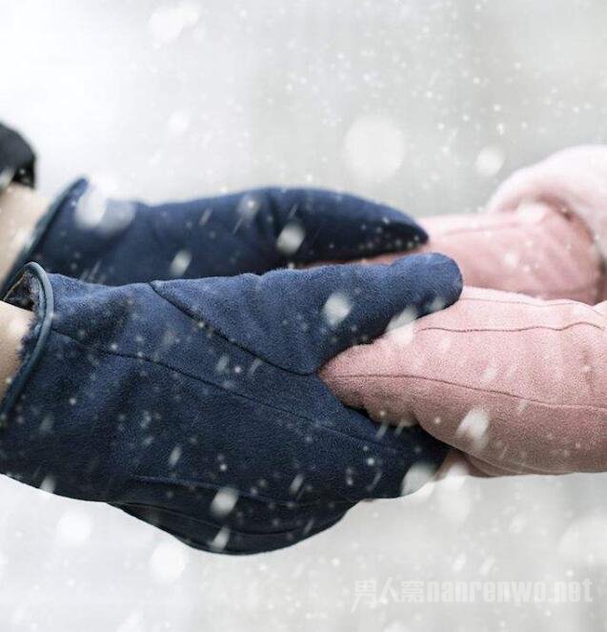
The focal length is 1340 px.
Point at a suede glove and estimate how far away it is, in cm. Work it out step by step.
Position in the image: (211, 234)
Edge pixels: (30, 242), (419, 228)
Size in the image = √((419 − 30)² + (242 − 228)²) = 389 px
True size ≈ 17.0 cm
Distance = focal length × true size / size in the image = 1340 × 17.0 / 389 = 58.6 cm
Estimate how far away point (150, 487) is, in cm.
48.1
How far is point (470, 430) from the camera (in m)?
0.489
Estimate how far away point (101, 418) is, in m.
0.466
